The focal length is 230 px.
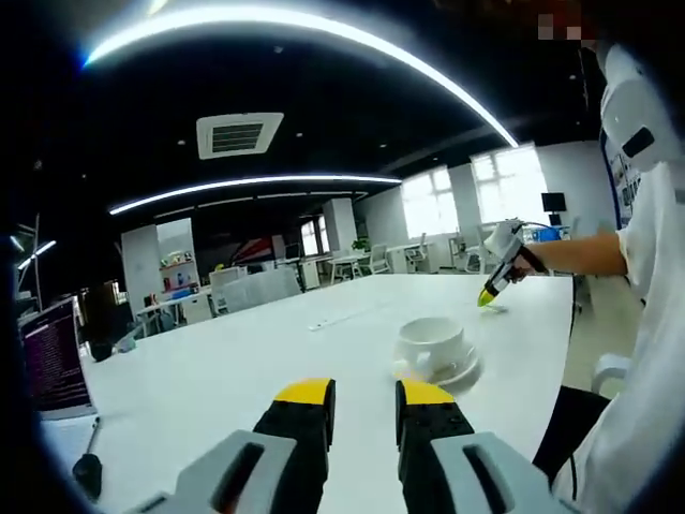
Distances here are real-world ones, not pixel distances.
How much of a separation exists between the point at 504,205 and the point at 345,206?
4.161 m

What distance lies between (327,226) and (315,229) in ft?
1.099

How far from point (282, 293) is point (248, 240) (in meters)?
4.582

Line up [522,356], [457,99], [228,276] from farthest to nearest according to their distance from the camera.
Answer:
[228,276], [457,99], [522,356]

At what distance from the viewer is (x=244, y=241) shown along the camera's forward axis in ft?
17.363

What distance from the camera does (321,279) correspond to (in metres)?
5.944

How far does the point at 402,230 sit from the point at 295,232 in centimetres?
290.7

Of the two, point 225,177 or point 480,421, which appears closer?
point 480,421

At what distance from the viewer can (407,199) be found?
5.940m

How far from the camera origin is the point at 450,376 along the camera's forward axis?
25.2 centimetres

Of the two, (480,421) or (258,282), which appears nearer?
(480,421)

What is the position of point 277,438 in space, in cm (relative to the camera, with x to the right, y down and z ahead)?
(-2.5, 6.2, 5.8)

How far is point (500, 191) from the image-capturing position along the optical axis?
3659 millimetres

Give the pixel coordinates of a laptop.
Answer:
(47, 365)

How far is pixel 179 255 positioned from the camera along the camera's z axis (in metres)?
3.199

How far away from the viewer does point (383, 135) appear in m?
3.229

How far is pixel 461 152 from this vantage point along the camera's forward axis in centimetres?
406.4

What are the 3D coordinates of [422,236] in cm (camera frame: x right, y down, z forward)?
(173.5, -46.3, 469.4)
